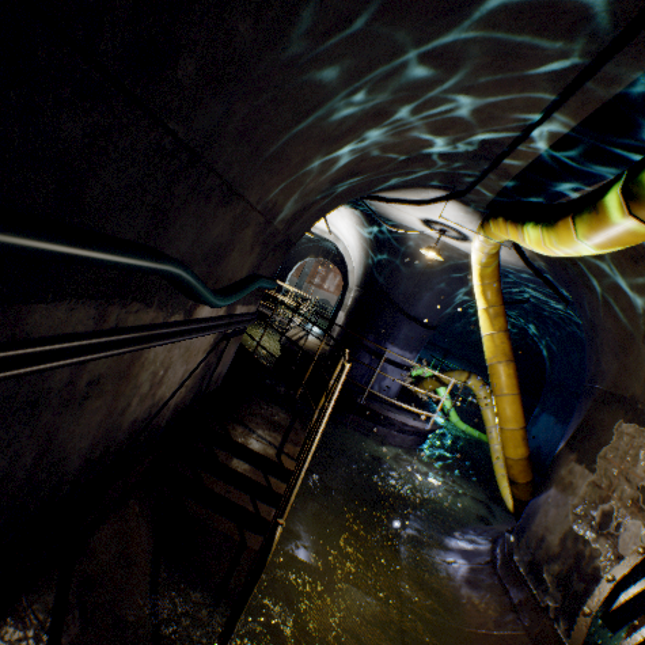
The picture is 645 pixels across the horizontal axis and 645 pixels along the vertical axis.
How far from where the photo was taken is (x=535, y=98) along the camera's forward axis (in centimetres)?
330

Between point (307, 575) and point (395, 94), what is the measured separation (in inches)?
185

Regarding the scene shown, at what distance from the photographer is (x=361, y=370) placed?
11108mm

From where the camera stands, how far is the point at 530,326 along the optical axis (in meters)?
15.1

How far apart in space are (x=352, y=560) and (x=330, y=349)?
7.24 m

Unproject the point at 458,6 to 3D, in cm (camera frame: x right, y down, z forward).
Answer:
(69, -163, 226)

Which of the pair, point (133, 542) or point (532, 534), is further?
point (532, 534)

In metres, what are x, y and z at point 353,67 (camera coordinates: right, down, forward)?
(0.18, -1.48, 2.53)

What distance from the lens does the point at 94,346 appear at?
235 cm

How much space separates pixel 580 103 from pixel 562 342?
11.7m

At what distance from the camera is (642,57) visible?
2417mm

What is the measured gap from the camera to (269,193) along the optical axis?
11.7ft

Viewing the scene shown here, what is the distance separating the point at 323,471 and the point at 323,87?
6354 mm

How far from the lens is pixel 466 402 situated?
18.0 meters

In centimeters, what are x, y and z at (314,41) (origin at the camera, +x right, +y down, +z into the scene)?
(-4, -137, 211)

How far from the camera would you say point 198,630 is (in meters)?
3.27

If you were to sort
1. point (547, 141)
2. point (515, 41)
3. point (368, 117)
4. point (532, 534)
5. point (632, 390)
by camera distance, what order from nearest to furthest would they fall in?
point (515, 41) < point (368, 117) < point (547, 141) < point (632, 390) < point (532, 534)

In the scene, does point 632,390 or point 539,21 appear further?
point 632,390

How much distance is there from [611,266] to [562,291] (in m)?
4.13

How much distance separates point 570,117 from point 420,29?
4.86 feet

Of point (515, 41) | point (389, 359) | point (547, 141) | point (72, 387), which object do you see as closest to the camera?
point (72, 387)

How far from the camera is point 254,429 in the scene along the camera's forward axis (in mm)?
5178
